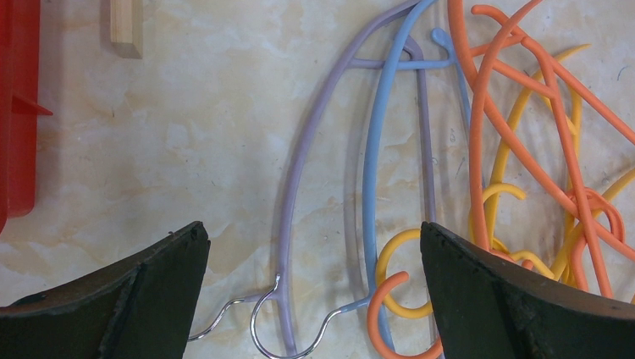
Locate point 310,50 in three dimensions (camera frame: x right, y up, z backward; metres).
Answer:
(-0.005, 0.091, -0.260)

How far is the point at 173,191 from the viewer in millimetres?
231

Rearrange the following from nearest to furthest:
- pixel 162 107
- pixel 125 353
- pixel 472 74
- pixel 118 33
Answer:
pixel 125 353 → pixel 118 33 → pixel 162 107 → pixel 472 74

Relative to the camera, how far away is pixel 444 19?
0.289m

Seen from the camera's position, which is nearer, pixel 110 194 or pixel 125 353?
pixel 125 353

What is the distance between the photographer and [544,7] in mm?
314

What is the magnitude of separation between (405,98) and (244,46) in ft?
0.401

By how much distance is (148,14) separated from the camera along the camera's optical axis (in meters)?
0.235

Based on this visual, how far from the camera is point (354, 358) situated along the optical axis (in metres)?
0.253

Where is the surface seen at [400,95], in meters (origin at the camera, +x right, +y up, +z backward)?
(0.062, 0.063, -0.275)

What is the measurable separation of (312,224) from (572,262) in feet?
0.642

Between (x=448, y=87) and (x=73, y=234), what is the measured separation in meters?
0.278

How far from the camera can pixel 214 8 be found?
24.6 cm

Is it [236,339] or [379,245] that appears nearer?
[236,339]

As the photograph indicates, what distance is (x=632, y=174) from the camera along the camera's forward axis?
306 millimetres

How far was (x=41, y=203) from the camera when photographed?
0.213 metres

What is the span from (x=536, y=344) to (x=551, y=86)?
262 millimetres

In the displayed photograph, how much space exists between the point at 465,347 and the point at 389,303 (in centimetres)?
13.3

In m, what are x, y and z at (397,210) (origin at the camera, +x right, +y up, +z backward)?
(0.058, -0.023, -0.268)

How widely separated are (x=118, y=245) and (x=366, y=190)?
0.529ft

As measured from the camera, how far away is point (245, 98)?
0.247m

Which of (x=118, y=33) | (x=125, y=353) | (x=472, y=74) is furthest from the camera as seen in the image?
(x=472, y=74)

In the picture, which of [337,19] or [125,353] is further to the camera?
[337,19]
